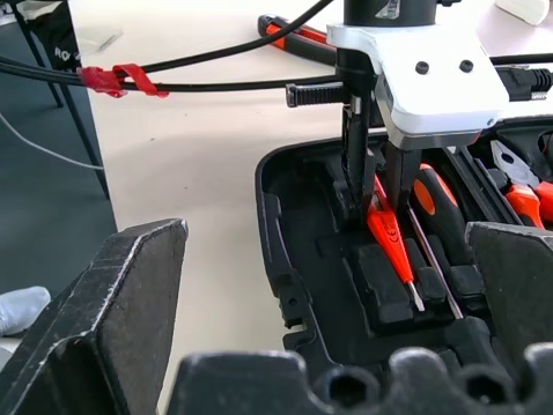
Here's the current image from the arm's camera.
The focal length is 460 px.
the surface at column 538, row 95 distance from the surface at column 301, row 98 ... 12 cm.
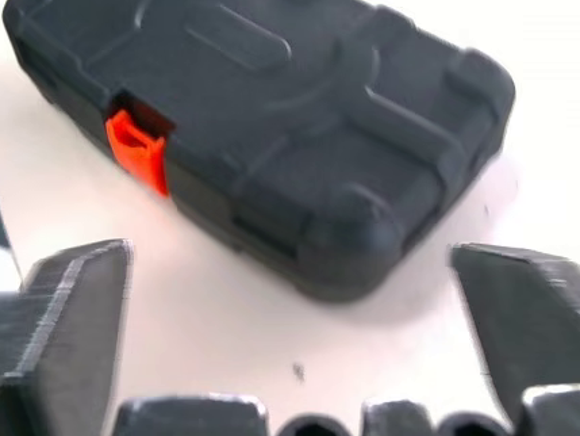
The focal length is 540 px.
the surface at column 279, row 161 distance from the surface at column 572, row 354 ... 16 cm.
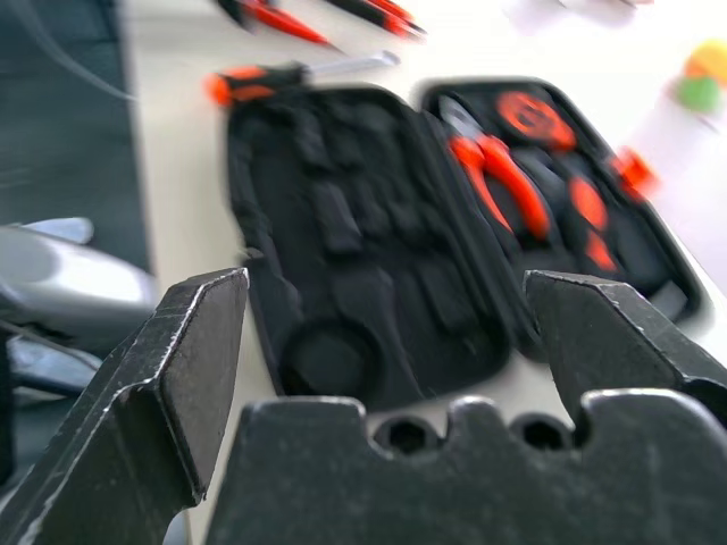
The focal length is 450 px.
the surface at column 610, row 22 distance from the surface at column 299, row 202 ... 40 cm.
